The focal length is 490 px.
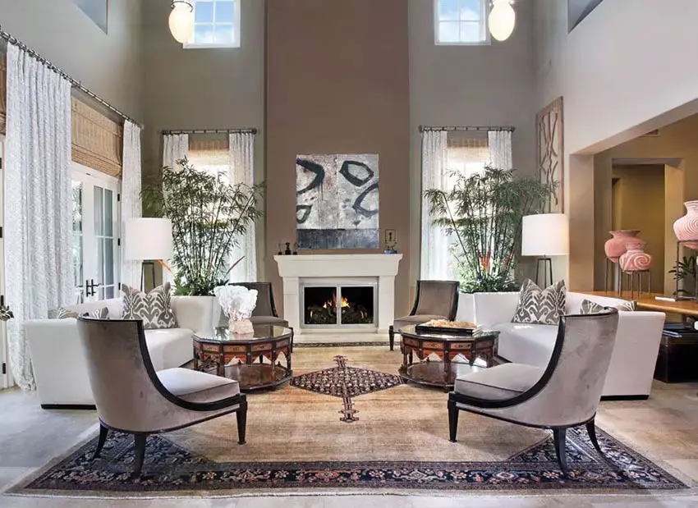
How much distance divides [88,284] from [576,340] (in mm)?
5245

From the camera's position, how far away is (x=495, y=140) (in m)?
7.28

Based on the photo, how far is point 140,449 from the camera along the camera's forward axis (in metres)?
2.60

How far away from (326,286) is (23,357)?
3700mm

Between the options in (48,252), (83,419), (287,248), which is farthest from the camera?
(287,248)

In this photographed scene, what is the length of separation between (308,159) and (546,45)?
372cm

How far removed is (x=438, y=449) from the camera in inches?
115

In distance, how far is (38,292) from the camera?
14.5ft

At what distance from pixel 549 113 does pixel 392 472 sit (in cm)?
578

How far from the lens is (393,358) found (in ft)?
17.7

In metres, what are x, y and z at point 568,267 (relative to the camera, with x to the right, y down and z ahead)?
(2.79, 0.17, 6.28)

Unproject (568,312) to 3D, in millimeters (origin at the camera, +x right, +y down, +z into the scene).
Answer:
(2147, 570, 4832)

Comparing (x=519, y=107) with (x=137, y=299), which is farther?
(x=519, y=107)

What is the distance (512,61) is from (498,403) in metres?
6.10

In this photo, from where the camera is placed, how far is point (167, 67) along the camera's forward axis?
7.31m

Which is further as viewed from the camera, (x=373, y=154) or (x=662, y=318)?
(x=373, y=154)

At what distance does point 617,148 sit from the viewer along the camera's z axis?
685 centimetres

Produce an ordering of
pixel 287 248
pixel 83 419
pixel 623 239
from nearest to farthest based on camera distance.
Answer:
pixel 83 419 < pixel 623 239 < pixel 287 248

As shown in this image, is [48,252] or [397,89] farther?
[397,89]

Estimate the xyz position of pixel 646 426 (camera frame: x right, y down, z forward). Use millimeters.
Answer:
(1996, 1156, 3314)

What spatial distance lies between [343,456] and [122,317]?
290 cm

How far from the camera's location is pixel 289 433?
319 centimetres

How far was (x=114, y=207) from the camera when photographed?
649 cm
